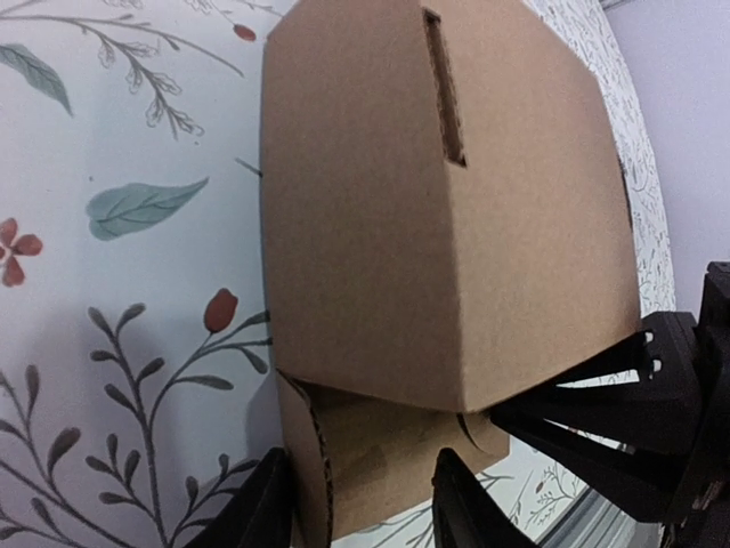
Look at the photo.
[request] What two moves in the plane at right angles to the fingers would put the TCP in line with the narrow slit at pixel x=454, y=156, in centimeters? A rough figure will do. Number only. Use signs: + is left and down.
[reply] (-1, -8)
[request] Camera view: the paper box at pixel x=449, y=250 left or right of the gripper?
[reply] right
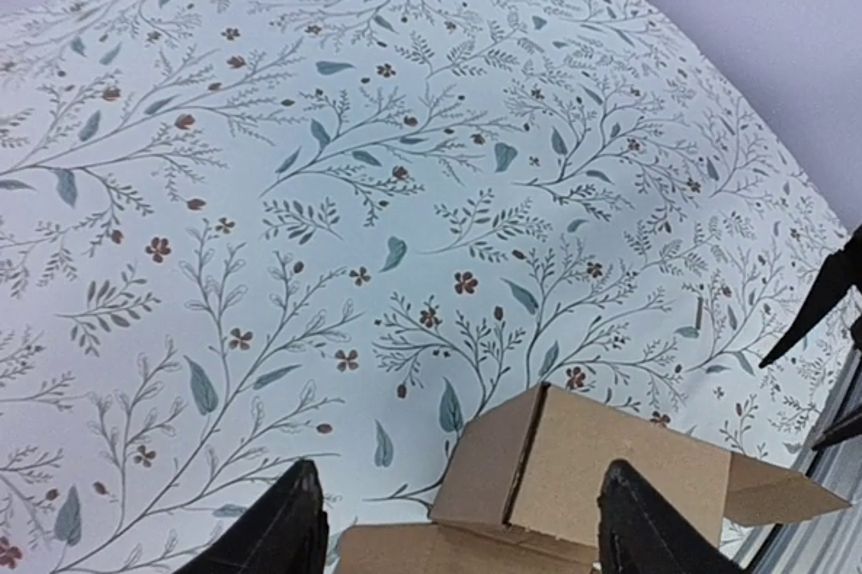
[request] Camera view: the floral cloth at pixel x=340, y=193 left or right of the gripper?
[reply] left
